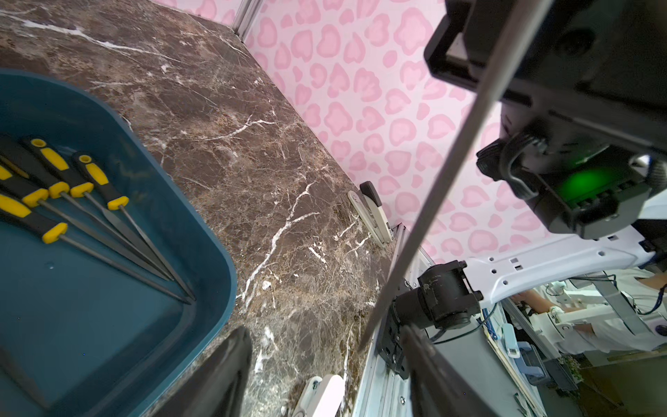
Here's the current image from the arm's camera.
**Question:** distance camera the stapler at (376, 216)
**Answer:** 55.2 cm

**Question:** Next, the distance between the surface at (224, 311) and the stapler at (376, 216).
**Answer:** 41.8 cm

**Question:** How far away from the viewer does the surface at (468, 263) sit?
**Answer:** 38.5 cm

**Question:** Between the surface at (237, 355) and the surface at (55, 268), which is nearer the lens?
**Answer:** The surface at (237, 355)

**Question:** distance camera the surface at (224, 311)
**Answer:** 19.0 cm

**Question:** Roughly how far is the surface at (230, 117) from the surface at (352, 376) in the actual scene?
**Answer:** 44.6 cm

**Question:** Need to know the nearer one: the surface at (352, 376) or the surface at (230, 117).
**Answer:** The surface at (352, 376)

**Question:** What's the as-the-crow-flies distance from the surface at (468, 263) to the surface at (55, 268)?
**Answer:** 49.4 cm

